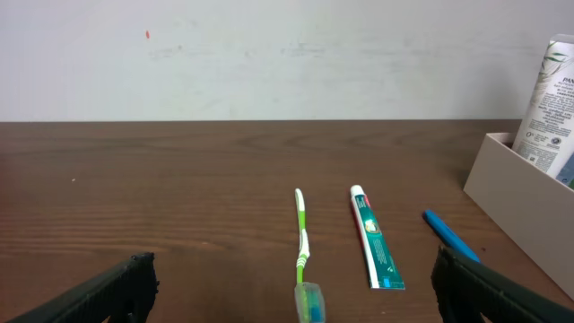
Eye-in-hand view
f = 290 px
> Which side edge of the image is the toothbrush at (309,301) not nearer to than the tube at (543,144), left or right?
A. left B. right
B. right
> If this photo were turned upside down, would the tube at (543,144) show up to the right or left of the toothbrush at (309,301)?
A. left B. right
A. left
